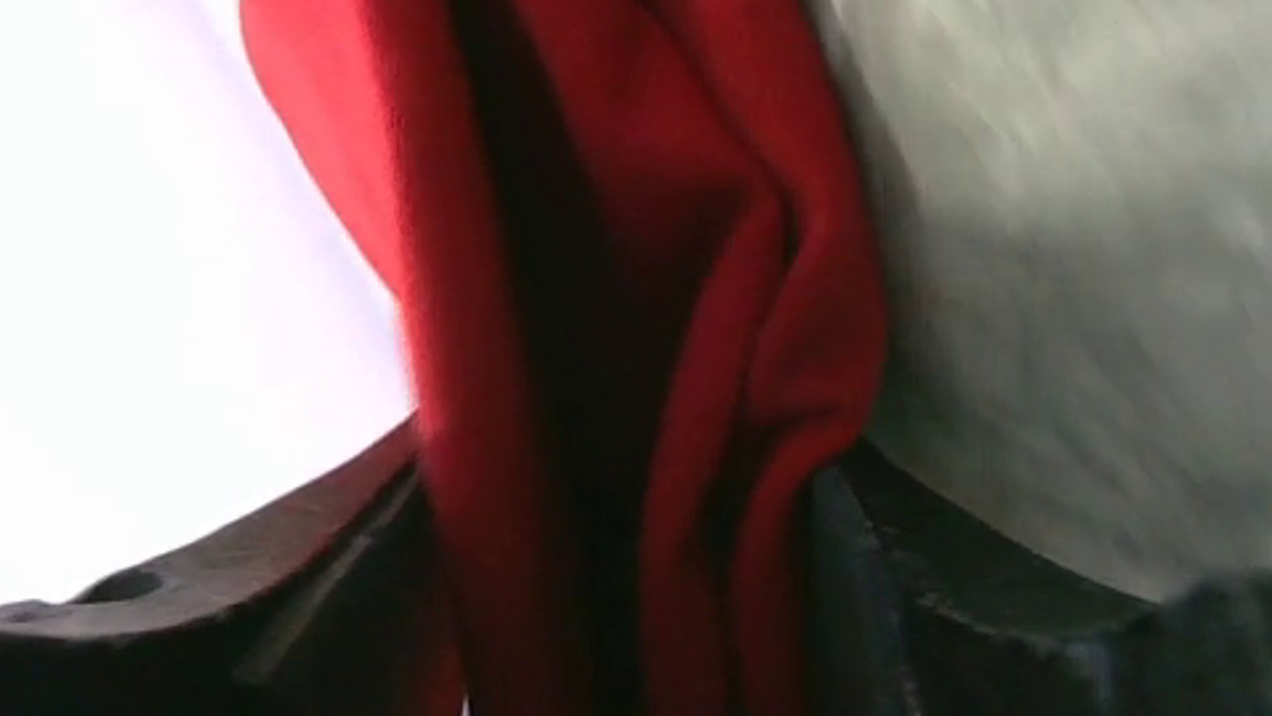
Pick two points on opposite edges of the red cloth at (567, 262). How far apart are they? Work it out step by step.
Real size ~ 4.4 cm
Opposite edges: (405, 308), (859, 180)
Apparent size = sqrt((859 - 405)**2 + (308 - 180)**2) = 472 px
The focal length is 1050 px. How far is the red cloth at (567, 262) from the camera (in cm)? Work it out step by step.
Distance = focal length * real size / apparent size = 1050 * 4.4 / 472 = 9.8 cm
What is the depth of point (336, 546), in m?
0.086
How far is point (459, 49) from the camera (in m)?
0.101
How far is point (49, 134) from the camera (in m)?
0.672
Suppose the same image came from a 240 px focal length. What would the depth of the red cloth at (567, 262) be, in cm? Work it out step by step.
Distance = focal length * real size / apparent size = 240 * 4.4 / 472 = 2.2 cm
